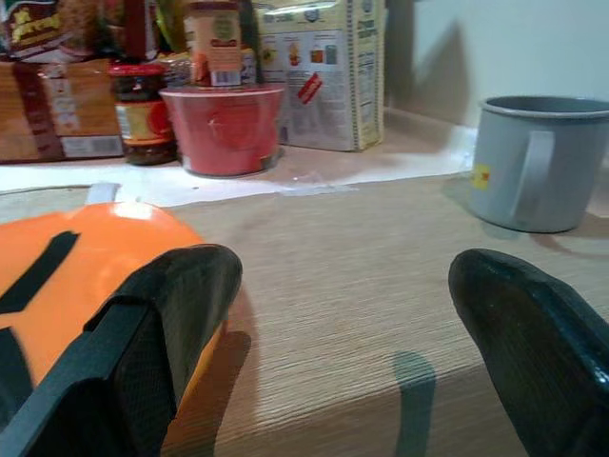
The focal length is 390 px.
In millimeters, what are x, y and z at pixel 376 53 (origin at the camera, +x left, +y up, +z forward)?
(-79, 205, 451)

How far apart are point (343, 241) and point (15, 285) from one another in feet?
0.59

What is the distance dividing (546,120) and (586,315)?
0.667 feet

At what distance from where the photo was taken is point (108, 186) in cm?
36.6

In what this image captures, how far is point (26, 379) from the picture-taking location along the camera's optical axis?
138 millimetres

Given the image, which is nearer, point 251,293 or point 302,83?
point 251,293

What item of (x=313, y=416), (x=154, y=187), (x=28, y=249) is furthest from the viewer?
(x=154, y=187)

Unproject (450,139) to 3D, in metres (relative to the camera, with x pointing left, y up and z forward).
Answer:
(-0.166, 0.105, 0.452)

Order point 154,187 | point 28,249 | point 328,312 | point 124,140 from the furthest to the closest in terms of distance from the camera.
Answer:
point 124,140 > point 154,187 > point 28,249 > point 328,312

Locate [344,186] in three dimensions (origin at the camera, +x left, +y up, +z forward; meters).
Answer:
(-0.033, 0.039, 0.353)

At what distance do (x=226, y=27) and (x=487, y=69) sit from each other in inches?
10.49

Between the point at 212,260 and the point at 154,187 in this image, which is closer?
the point at 212,260

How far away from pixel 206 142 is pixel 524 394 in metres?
0.35

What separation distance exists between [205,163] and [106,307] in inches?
13.11

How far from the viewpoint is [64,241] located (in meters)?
0.24

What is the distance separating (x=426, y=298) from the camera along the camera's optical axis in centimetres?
18.9

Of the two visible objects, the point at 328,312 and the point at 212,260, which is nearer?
the point at 212,260

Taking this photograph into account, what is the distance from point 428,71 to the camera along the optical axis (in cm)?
48.6

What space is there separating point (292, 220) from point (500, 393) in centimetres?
21.1

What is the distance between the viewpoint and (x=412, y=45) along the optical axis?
511 mm

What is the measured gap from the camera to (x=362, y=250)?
0.24m

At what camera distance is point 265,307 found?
18.3 centimetres

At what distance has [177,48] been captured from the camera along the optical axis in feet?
1.58
